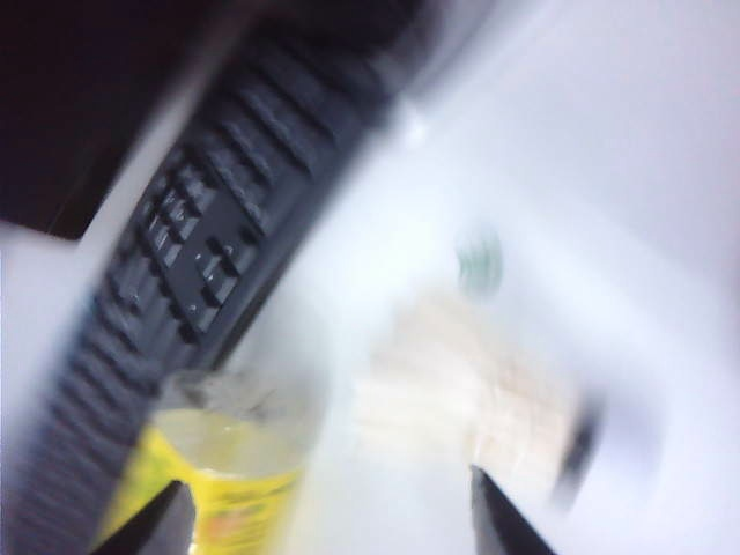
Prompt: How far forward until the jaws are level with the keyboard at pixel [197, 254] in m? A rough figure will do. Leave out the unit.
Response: 0.18

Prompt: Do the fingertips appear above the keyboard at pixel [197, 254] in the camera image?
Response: no

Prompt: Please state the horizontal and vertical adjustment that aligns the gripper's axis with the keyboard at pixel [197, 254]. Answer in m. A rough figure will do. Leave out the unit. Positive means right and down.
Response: -0.09, 0.04

